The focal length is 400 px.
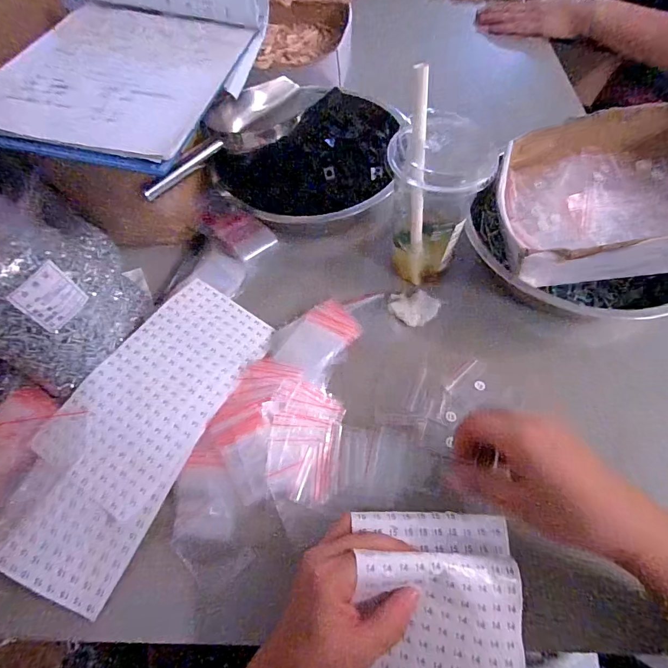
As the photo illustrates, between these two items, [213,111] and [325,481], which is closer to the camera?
[325,481]

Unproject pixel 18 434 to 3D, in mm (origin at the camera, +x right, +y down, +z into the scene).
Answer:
(-290, 93, 359)

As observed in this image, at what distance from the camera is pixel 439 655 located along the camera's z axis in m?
0.288

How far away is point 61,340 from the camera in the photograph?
14.03 inches

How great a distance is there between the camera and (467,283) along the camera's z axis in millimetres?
462

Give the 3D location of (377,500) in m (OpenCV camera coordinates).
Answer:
(0.038, 0.151, 0.364)

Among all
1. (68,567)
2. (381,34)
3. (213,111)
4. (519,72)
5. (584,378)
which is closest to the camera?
(68,567)

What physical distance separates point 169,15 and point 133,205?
0.224 m

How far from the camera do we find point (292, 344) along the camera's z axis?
0.432 meters

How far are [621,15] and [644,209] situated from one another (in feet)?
1.452

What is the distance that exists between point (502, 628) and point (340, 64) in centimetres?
73.2

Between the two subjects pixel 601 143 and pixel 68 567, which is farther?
pixel 601 143

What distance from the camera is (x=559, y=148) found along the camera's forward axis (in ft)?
1.510

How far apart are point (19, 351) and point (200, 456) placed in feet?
0.592

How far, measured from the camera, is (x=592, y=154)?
452 mm

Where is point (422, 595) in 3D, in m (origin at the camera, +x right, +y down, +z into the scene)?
(0.063, 0.188, 0.291)

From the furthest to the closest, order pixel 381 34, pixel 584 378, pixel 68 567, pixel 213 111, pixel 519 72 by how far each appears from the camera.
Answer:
pixel 381 34 → pixel 519 72 → pixel 213 111 → pixel 584 378 → pixel 68 567

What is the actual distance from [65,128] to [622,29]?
2.634 ft

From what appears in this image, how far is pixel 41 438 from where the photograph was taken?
14.28 inches

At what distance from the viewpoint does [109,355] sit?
39.8cm

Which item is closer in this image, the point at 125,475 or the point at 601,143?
the point at 125,475

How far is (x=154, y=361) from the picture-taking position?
0.400 metres

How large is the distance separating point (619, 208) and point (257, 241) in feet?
1.293
